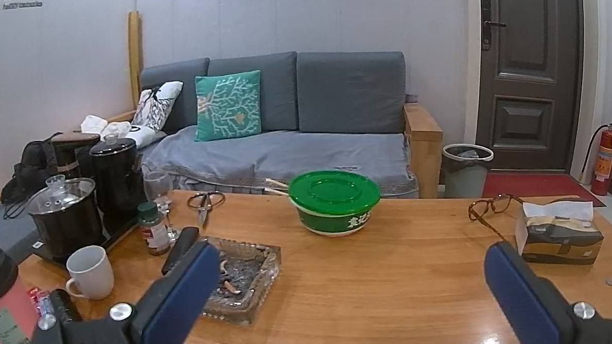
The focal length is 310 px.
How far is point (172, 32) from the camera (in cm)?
181.5
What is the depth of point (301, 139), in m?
1.632
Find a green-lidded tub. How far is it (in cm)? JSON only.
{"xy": [332, 202], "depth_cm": 56.3}
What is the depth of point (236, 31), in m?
1.786
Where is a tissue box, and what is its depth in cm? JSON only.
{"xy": [560, 231], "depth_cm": 43.8}
